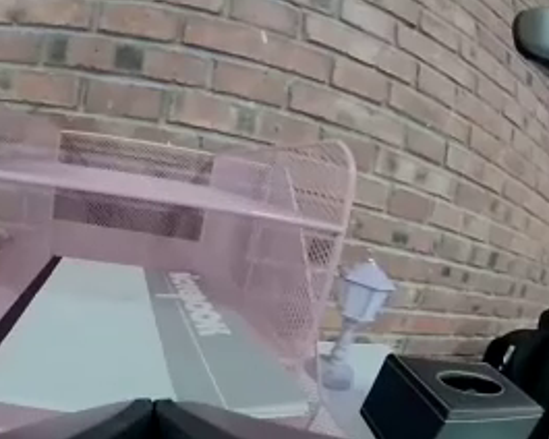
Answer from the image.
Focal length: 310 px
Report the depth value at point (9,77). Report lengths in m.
approx. 0.311 m
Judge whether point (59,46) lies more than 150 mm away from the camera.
yes
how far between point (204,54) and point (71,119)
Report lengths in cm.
approx. 21.2 cm
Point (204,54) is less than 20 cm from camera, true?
no
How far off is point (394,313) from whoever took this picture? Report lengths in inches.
approx. 26.4 in
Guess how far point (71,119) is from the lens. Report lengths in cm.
approx. 36.0 cm
